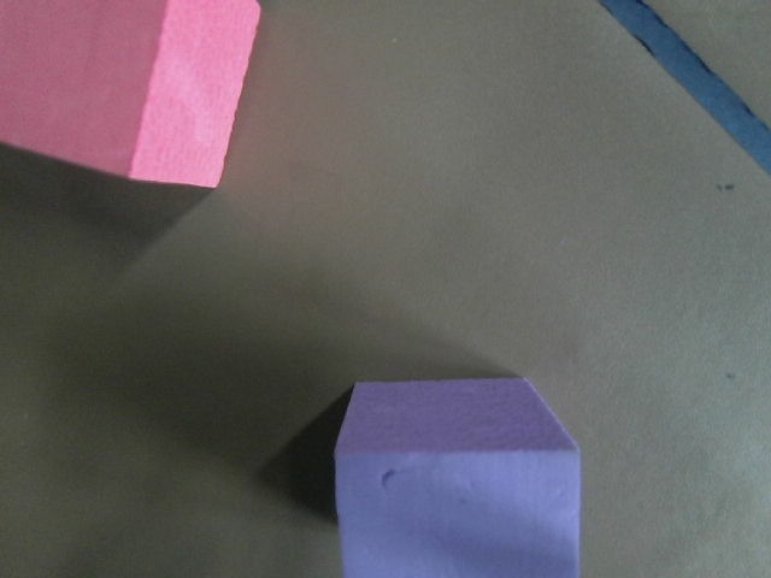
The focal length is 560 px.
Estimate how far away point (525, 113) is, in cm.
18.2
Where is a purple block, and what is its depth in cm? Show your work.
Location: (459, 481)
Edges: (336, 478), (578, 478)
Size in pixels = 578 - 336 = 242 px
True size ≈ 5.9 cm
Depth = focal length × true size / size in pixels = 560 × 5.9 / 242 = 13.7 cm
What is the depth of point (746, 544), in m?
0.199
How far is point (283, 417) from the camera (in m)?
0.199
